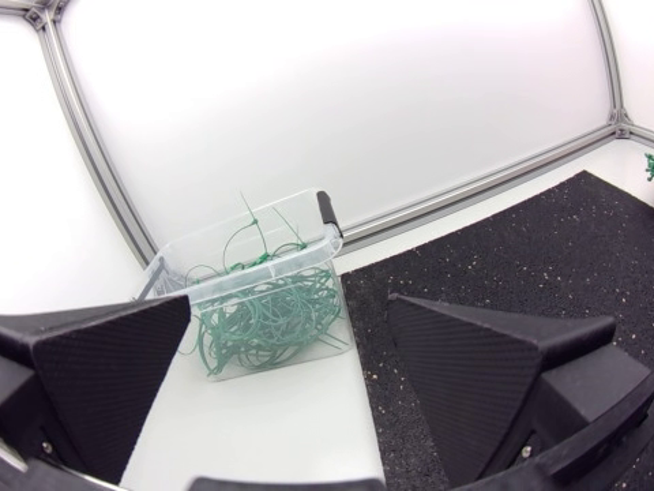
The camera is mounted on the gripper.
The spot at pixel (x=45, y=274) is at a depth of 314 millimetres.
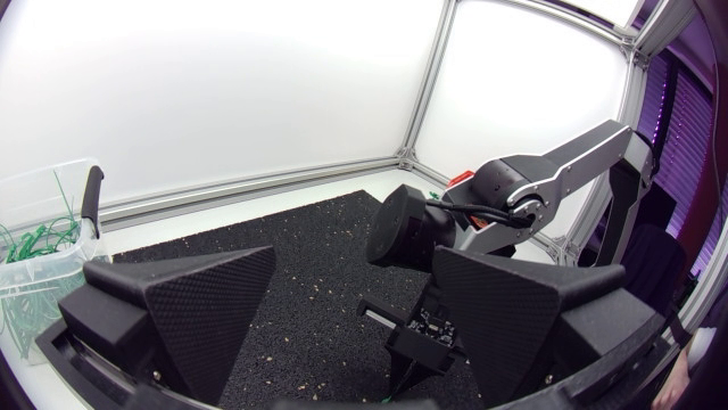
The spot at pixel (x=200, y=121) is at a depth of 419 millimetres.
